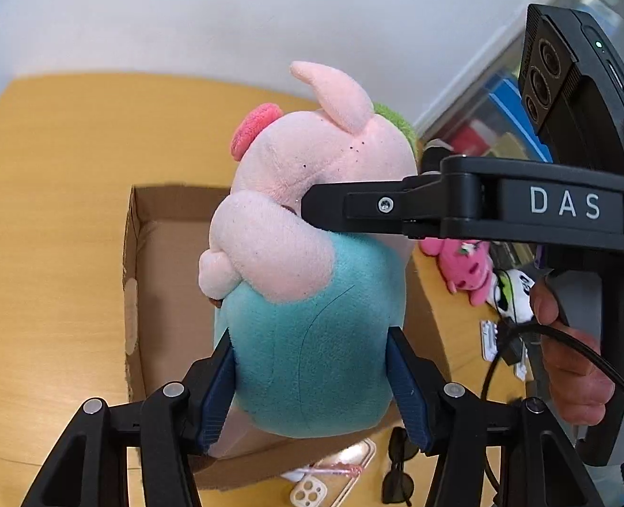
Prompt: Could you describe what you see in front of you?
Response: A pink and teal plush toy is held between two dark gripper jaws above an open cardboard box on a yellowish wooden table. A hand grips a black handheld device marked DAS on the right. Sunglasses, smaller plush toys and other odds and ends lie around the box.

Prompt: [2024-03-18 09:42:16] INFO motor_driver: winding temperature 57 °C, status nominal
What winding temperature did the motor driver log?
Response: 57 °C

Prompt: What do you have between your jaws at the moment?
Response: A pink and teal plush toy

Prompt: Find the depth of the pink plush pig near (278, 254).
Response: About 9.8 centimeters.

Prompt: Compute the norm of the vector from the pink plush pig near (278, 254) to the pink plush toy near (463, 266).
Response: About 64.3 centimeters.

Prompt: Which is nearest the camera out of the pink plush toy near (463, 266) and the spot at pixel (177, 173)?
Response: The spot at pixel (177, 173).

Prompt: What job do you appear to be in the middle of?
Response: Moving a plush toy into or out of a box

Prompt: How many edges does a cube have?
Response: A cube has 12 edges.

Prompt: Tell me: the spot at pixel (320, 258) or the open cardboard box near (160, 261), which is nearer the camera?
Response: The spot at pixel (320, 258).

